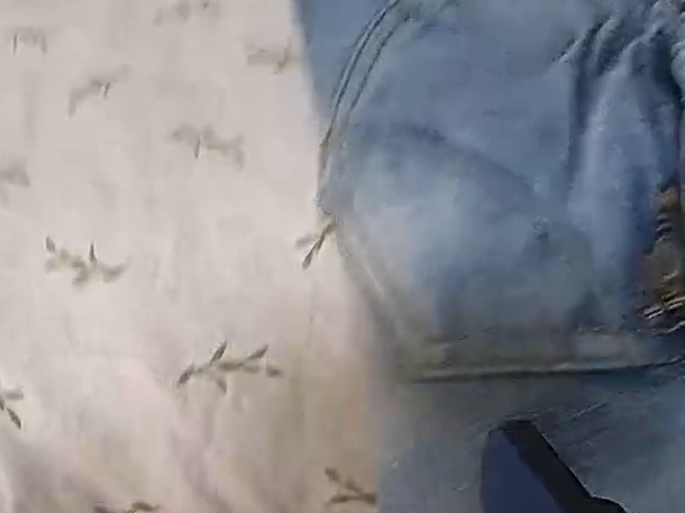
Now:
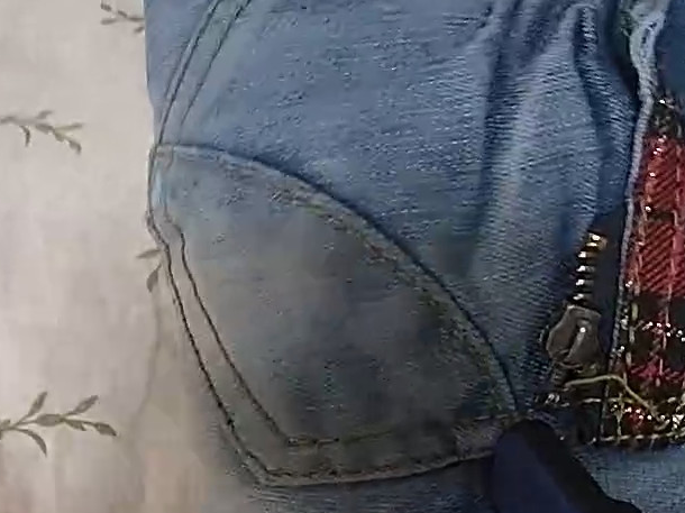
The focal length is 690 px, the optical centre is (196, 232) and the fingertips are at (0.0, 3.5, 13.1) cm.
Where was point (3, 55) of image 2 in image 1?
[165, 83]
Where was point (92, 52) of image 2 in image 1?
[243, 81]
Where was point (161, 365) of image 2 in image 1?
[317, 323]
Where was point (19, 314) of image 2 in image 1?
[200, 285]
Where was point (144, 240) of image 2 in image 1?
[304, 226]
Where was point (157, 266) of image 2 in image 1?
[315, 246]
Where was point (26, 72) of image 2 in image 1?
[187, 96]
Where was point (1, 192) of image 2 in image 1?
[177, 190]
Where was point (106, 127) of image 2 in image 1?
[261, 141]
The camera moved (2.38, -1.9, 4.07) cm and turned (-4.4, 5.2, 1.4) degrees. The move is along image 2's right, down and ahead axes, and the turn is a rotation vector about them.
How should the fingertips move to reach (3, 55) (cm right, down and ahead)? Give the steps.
Same point in image 1: (165, 83)
Lens distortion: too large to triangulate
Depth by eye ≈ 19.5 cm
Right of the camera ≈ -5.7 cm
Down from the camera ≈ -5.3 cm
From the fingertips = (right, down, depth) - fingertips = (-5.7, -5.3, 19.5) - (0.0, 3.5, 13.1) = (-5.7, -8.8, 6.4) cm
Between the fingers? no
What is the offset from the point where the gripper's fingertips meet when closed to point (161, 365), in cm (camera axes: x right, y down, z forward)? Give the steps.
Same point in image 1: (317, 323)
Lens distortion: small
With the camera's turn undone = (317, 323) rotated by (4.4, -5.2, -1.4) degrees = (254, 267)
Shift in y = 267 - 365 = -98 px
Pixels from centre = 267 - 232 = 35 px
Depth = (focal length * move down - pixels from centre * move ahead) / shift = (690 * (-1.9) - 35 * 4.07) / (-98) = (-1311 - 142.45) / (-98) = -1453.45 / (-98) = 14.8 cm
Right of the camera = (x - centre x) * depth / focal length = (161 - 196) * 14.8 / 690 = -0.8 cm
Down from the camera = (y - centre y) * depth / focal length = (365 - 232) * 14.8 / 690 = 2.9 cm
From the fingertips = (right, down, depth) - fingertips = (-0.8, 2.9, 14.8) - (0.0, 3.5, 13.1) = (-0.8, -0.6, 1.7) cm
Between the fingers? no
